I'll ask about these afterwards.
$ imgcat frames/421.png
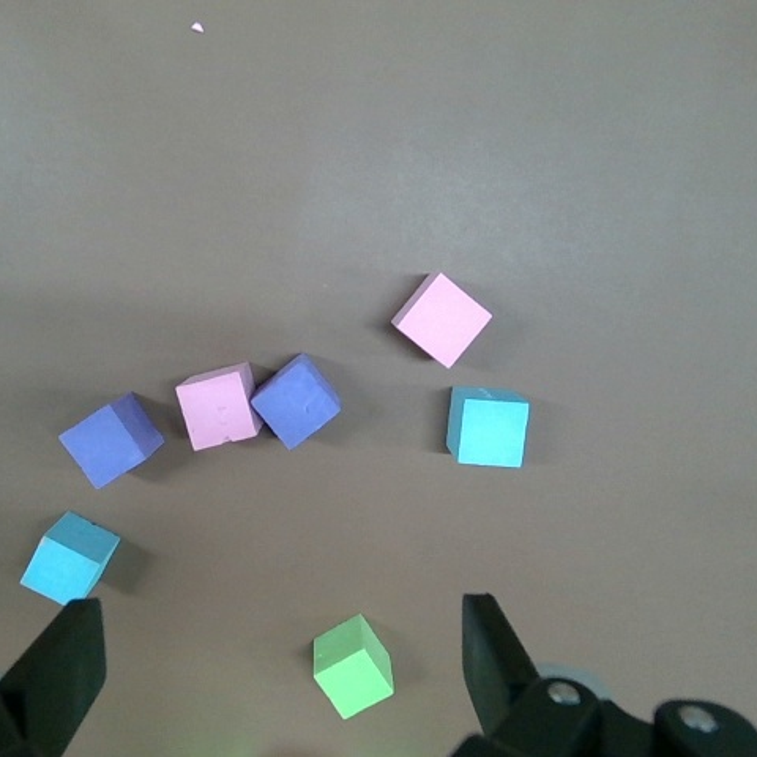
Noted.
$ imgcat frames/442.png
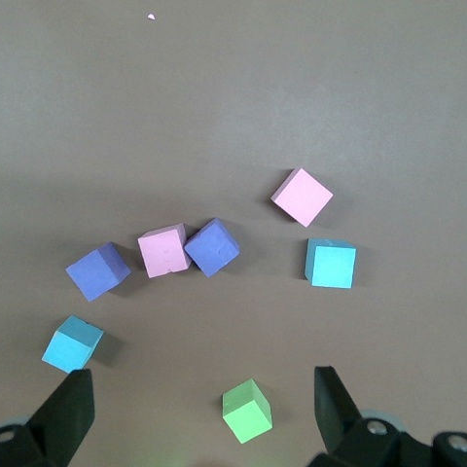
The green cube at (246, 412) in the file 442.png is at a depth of 23.6 inches.
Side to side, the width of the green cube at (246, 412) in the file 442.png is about 3.2 inches.
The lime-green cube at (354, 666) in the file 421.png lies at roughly 23.6 inches from the camera.
